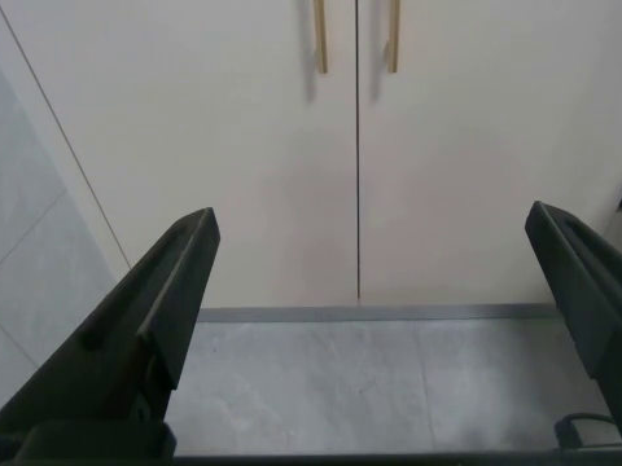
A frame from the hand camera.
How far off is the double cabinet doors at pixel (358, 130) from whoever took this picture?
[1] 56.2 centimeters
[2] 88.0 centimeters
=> 1
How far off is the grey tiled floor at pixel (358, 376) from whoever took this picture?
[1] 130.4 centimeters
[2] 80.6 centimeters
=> 2
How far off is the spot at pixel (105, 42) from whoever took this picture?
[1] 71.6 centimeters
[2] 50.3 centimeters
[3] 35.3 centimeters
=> 2
